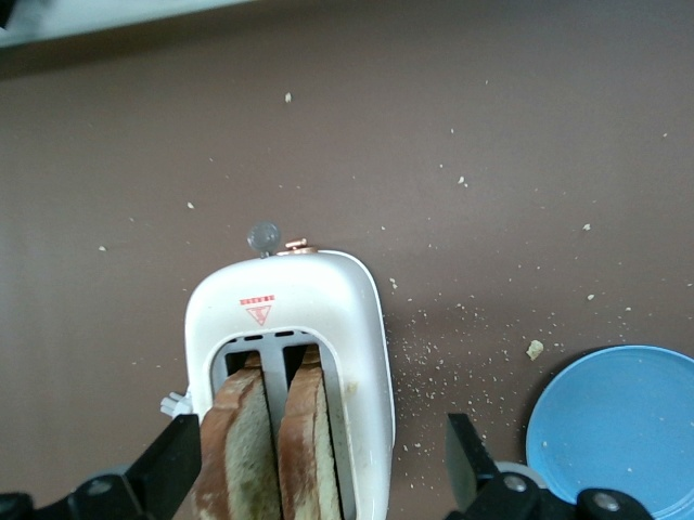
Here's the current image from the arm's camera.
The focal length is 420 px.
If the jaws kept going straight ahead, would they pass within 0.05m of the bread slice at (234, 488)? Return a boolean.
False
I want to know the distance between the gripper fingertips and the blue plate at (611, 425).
Roughly 0.373m
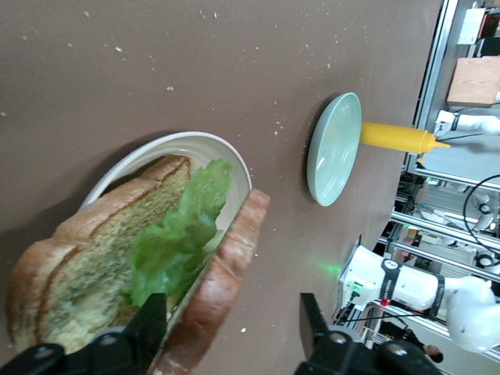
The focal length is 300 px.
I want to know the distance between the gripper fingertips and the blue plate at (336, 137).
Roughly 0.446m
